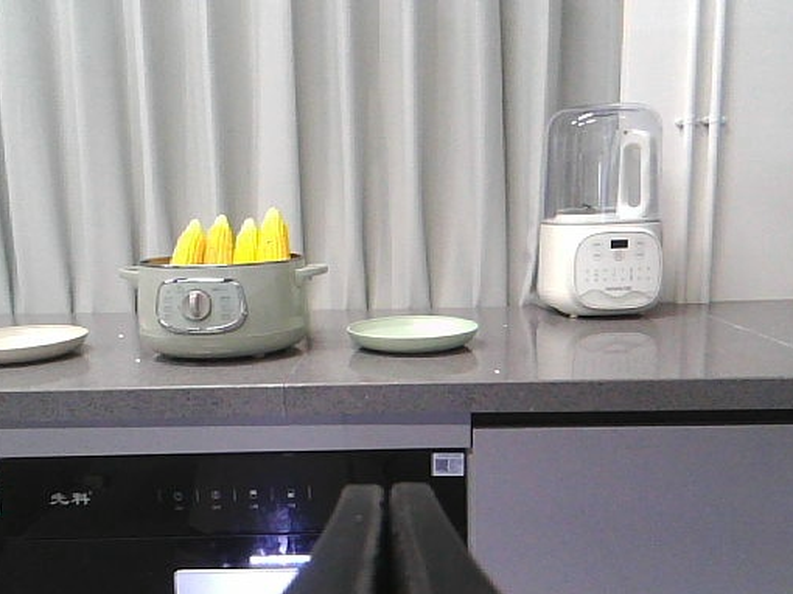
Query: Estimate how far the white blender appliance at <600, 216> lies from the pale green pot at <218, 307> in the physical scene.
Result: Approximately 69.2 centimetres.
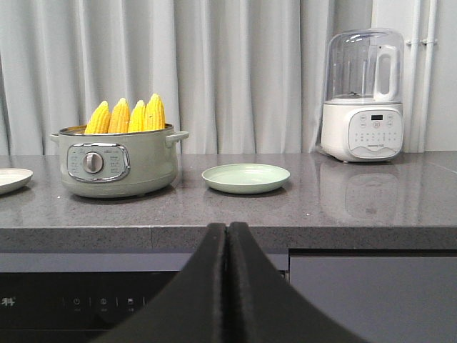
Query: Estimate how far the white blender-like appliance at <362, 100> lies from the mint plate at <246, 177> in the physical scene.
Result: Approximately 41.1 centimetres.
